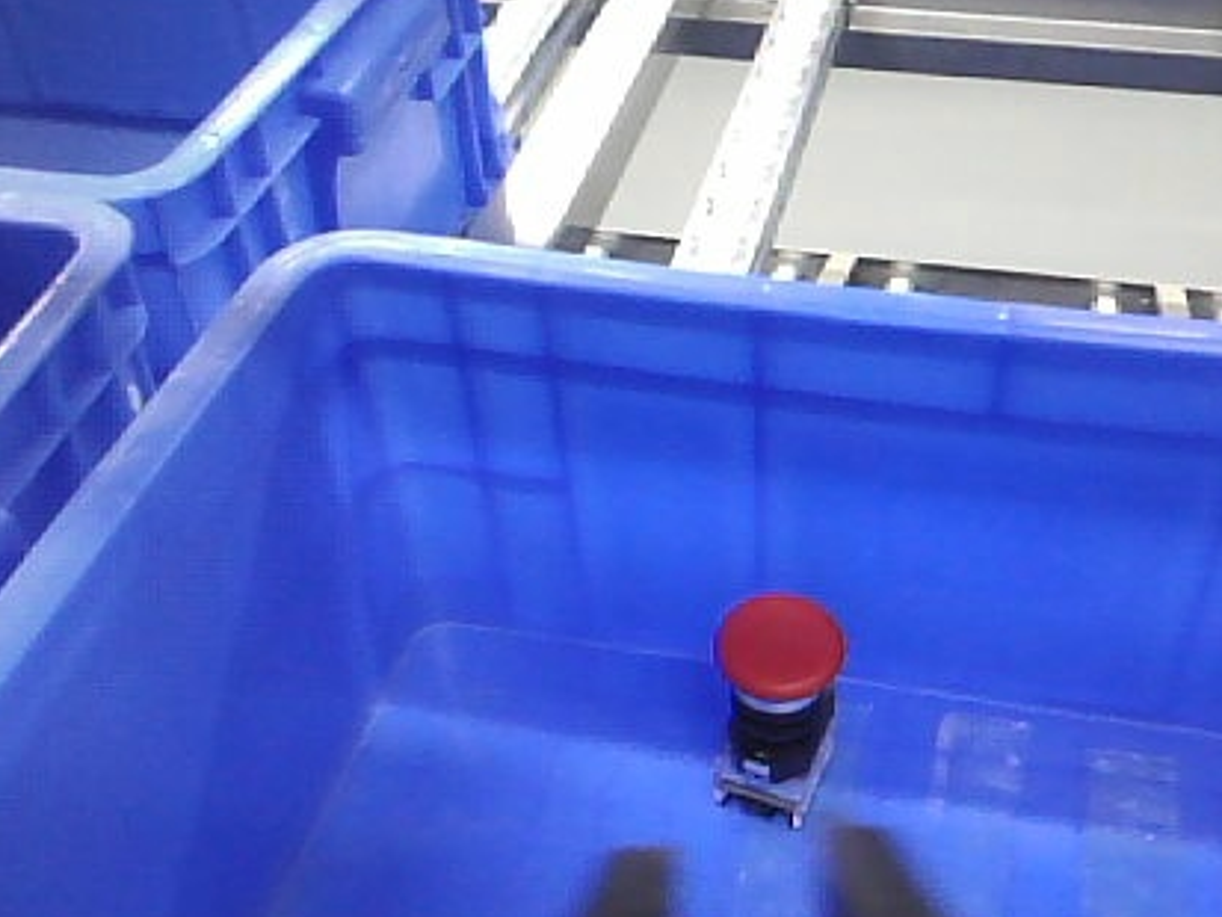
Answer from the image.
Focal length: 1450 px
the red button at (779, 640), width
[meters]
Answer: about 0.037 m
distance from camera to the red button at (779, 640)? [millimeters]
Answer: about 429 mm
